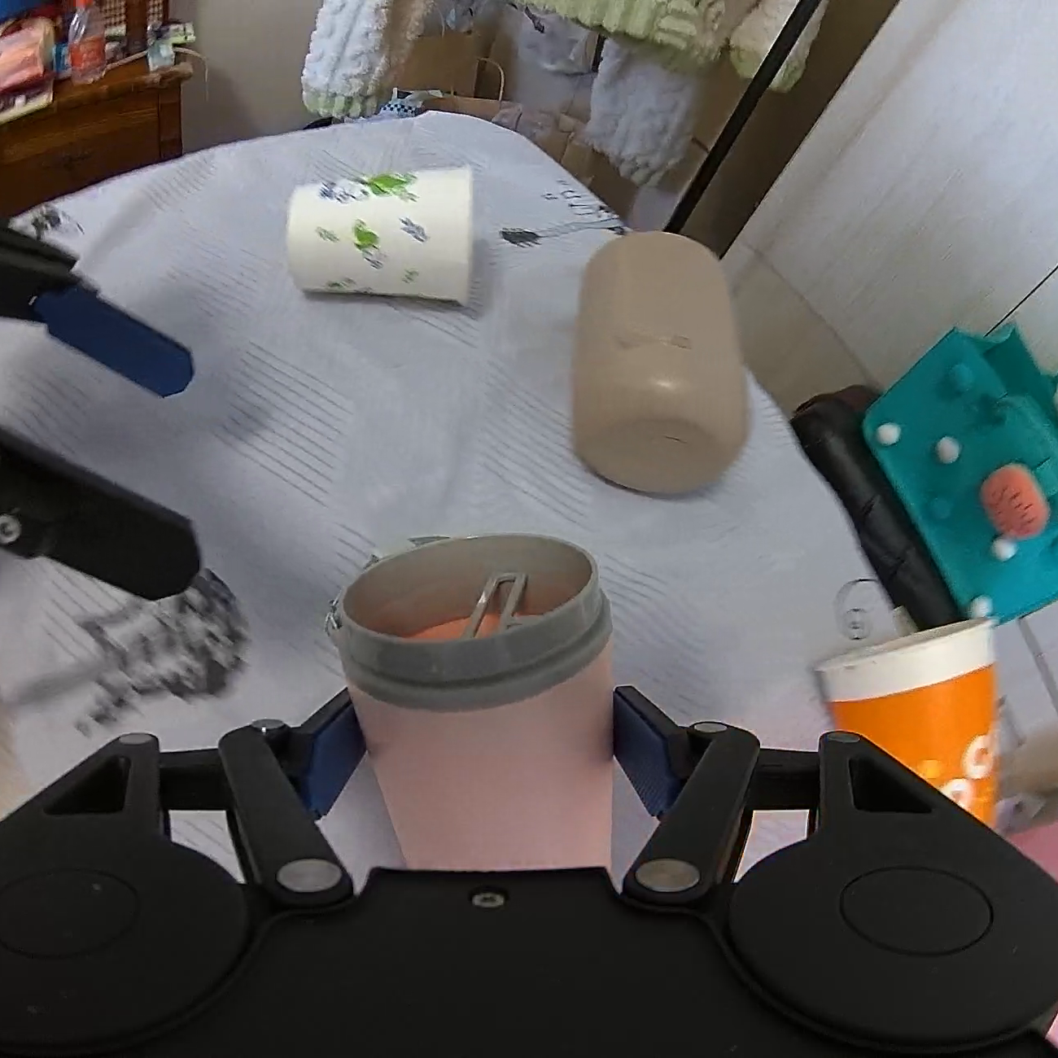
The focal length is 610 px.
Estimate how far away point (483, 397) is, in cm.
25.5
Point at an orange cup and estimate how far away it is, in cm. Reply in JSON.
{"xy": [919, 696], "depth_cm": 18.9}
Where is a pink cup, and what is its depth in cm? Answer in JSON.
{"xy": [489, 729], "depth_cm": 10.8}
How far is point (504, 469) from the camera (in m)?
0.246
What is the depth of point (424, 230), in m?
0.218
